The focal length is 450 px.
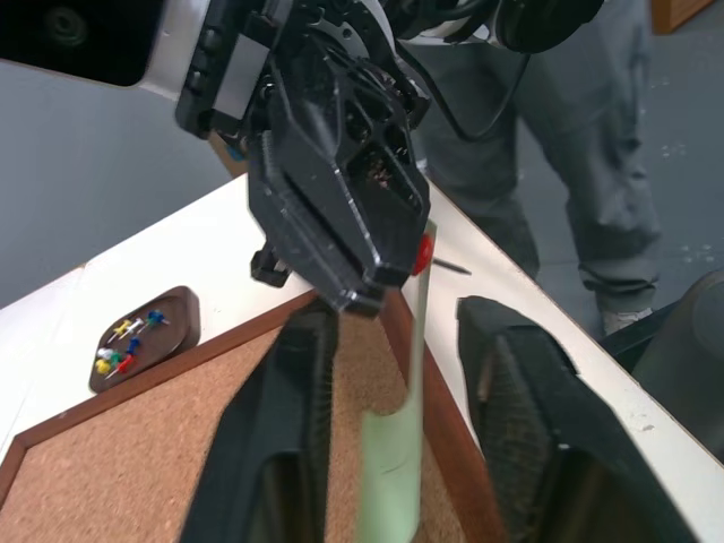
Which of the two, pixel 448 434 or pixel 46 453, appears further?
pixel 46 453

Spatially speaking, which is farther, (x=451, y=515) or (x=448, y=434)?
(x=448, y=434)

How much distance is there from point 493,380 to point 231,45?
0.095 m

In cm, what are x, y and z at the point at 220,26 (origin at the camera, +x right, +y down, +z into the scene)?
(-3.3, -5.8, 10.3)

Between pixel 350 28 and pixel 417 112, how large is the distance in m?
0.032

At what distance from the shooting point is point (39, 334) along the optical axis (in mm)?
471

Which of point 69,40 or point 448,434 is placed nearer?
point 69,40

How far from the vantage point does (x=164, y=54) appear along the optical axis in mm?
112

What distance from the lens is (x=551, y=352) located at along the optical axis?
0.074 m

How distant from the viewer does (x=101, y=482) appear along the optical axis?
0.253 m

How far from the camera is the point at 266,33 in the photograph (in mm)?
107

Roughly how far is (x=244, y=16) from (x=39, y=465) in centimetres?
31.9

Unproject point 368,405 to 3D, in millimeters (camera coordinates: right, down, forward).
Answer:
(3, 64, 217)

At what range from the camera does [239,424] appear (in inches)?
2.55

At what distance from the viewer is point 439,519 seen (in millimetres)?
166

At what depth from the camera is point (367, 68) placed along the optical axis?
120 millimetres

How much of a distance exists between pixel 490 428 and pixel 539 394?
1.4 cm
